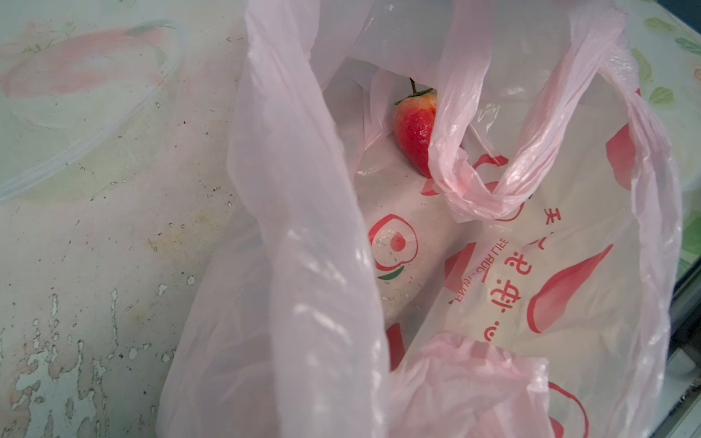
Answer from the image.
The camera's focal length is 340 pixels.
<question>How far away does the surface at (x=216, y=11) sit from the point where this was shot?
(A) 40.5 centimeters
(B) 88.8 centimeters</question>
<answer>A</answer>
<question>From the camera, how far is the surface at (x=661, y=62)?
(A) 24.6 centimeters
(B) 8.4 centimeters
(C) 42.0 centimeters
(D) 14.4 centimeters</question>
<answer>C</answer>
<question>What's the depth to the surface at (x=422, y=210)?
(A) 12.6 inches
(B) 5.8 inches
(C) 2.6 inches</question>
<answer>A</answer>
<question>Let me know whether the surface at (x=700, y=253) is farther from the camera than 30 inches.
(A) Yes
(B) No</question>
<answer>B</answer>
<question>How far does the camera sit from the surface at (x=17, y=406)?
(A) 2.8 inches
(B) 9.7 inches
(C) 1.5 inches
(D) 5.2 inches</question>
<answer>B</answer>
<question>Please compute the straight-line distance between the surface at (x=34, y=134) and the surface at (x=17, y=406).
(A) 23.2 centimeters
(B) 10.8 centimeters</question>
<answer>A</answer>
